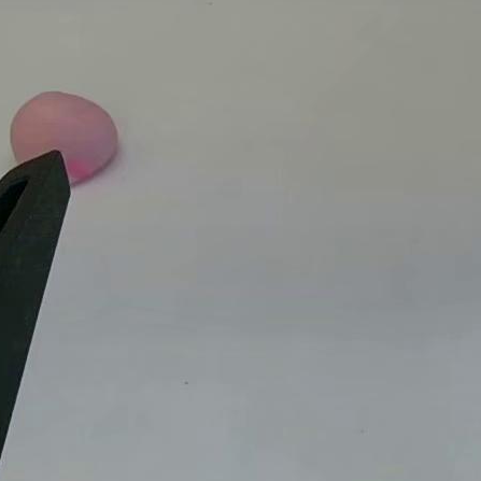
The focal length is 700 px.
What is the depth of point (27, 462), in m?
0.291
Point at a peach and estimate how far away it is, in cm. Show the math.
Position in the image: (64, 133)
Edges: (15, 115), (115, 155)
Apparent span = sqrt((115 - 15)**2 + (155 - 115)**2) = 108 px
True span ~ 6.2 cm
Distance from the camera = focal length * true span / apparent span = 700 * 6.2 / 108 = 40.2 cm
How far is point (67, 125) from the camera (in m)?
0.399
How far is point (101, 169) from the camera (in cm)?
44.5
